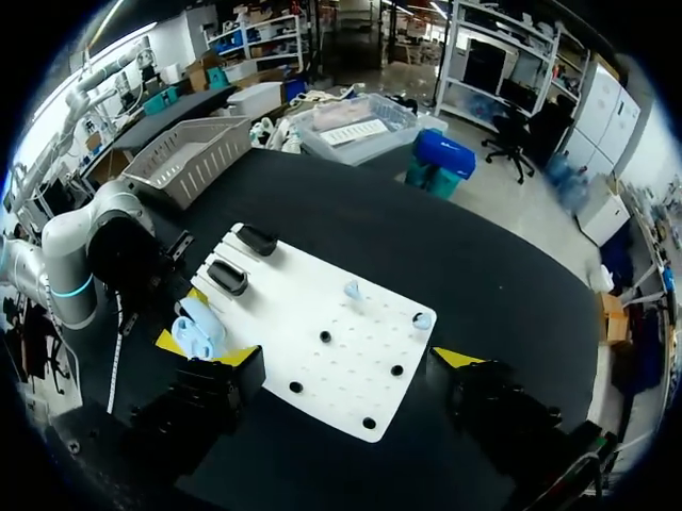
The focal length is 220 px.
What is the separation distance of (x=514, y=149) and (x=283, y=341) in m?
2.540

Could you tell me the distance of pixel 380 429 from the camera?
17.7 cm

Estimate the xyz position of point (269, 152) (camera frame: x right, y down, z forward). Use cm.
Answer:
(-16.2, -24.3, 41.3)

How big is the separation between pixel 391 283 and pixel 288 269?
124mm

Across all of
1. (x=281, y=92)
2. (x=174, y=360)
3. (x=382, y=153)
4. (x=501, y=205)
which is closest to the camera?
(x=174, y=360)

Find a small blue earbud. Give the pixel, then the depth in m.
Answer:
(352, 289), 0.214 m

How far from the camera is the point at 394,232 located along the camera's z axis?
30.1 cm

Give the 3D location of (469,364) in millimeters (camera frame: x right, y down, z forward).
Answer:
(50, 39, 75)

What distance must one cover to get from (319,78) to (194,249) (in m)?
3.514

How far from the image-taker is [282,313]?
9.31 inches

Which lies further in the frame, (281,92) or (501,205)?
(281,92)

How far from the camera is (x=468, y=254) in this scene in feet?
0.933

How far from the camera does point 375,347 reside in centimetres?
21.9

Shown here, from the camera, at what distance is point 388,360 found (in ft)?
0.695

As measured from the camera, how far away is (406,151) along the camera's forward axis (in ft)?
2.198

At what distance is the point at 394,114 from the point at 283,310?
29.37 inches

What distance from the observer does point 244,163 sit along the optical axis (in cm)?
39.7

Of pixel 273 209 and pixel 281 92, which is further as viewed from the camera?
pixel 281 92
